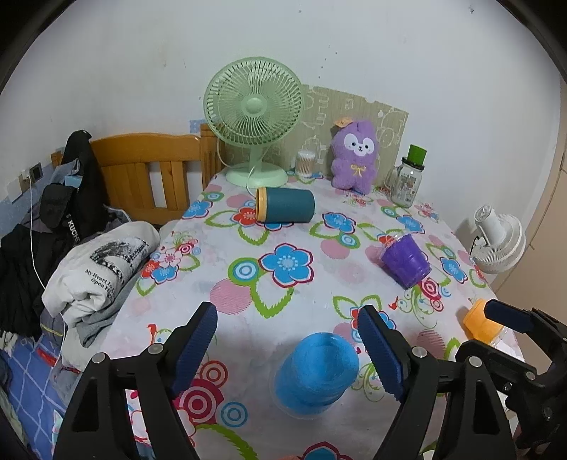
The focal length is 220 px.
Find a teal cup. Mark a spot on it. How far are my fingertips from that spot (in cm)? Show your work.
Where the fingertips would meet: pixel (285, 303), depth ≈ 13.1 cm
Teal cup: pixel (285, 205), depth ≈ 39.7 cm
Forward = object depth − fingertip depth = 39.7 − 13.1 = 26.6 cm
Right of the fingertips ≈ 0.1 cm
Down from the fingertips ≈ -11.1 cm
Total distance = √(forward² + right² + down²) = √(26.6² + 0.1² + (-11.1)²) = 28.8 cm
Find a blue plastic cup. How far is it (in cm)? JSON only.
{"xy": [317, 372], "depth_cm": 13.7}
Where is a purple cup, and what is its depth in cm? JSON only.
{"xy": [406, 257], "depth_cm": 30.3}
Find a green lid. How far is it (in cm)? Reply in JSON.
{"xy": [417, 155], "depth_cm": 48.4}
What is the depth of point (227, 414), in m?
0.159
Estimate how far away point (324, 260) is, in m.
0.353
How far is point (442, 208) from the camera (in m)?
0.714
